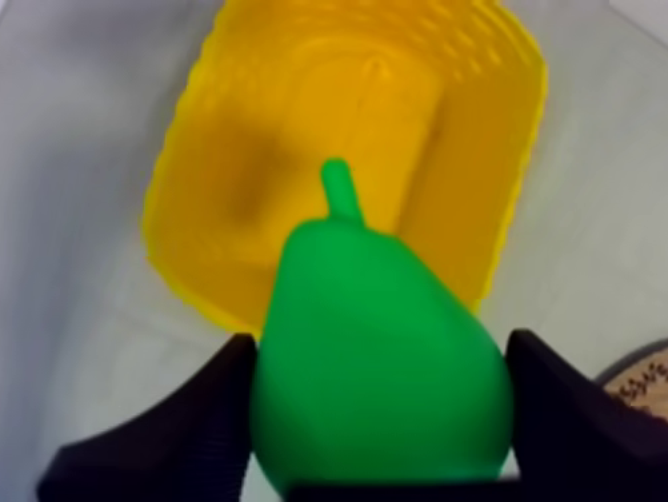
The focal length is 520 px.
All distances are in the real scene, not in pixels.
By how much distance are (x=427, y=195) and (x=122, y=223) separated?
0.749ft

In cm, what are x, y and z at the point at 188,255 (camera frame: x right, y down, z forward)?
(-8.3, 0.3, 28.7)

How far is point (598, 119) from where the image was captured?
37.7 cm

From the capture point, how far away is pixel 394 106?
1.192 ft

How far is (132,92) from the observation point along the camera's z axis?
0.365 meters

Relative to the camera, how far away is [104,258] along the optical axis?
0.370m

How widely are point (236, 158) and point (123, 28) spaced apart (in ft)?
0.511

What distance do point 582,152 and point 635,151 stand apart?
0.055 metres

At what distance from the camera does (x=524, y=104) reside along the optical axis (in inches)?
10.84

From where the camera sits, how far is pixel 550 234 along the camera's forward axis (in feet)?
1.247

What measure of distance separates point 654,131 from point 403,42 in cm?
23.5

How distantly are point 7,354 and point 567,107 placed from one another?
51.0 cm

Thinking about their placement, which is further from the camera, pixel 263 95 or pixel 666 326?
pixel 666 326

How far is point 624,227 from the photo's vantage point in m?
0.380

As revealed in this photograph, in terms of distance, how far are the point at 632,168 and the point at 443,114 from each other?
0.575ft

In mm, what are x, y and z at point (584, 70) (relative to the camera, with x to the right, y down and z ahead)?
(206, -152, 374)

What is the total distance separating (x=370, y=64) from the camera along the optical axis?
357mm

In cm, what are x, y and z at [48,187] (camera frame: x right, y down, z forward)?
(-23.0, -5.1, 36.6)

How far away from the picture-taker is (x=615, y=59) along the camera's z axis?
373 millimetres
